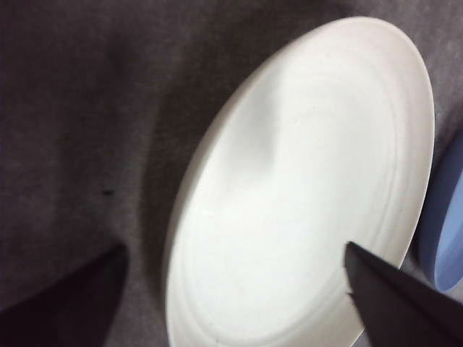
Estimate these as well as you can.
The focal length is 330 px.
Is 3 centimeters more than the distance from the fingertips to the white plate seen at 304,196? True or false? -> False
